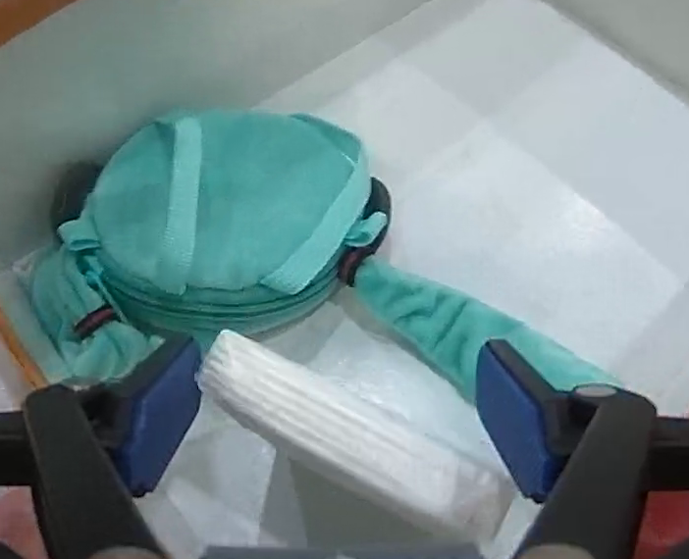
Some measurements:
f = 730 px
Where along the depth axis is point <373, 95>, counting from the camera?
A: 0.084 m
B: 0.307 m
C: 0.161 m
B
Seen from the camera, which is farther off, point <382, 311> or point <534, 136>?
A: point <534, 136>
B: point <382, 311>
A
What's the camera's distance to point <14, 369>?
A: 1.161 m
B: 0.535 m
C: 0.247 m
C
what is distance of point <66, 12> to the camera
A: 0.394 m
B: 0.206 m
B
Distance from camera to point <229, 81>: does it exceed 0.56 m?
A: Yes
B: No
B
